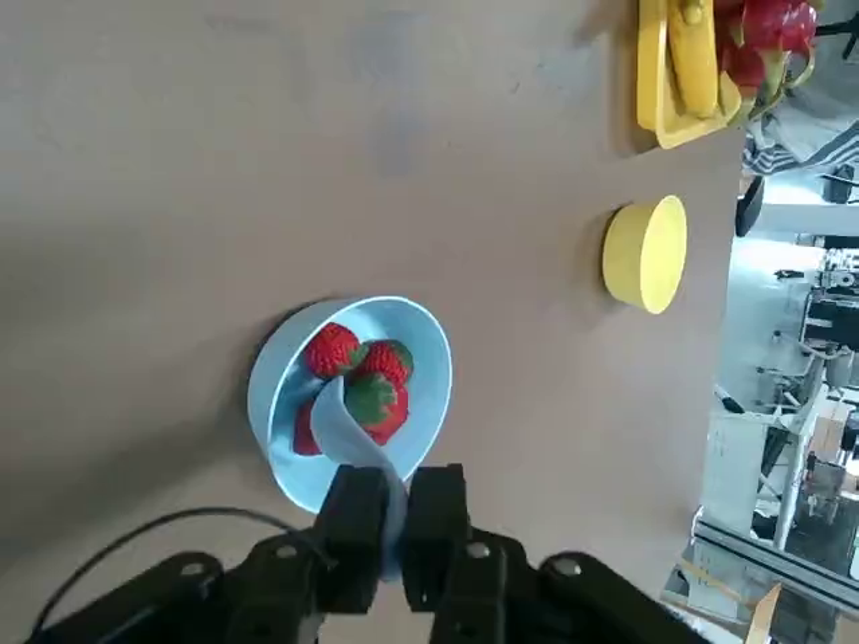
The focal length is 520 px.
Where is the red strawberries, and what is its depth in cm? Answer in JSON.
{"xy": [333, 349], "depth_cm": 27.0}
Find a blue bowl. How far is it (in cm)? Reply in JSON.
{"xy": [427, 352], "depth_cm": 31.0}
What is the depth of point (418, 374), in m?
0.32
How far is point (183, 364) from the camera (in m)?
0.24
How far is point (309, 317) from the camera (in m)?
0.26
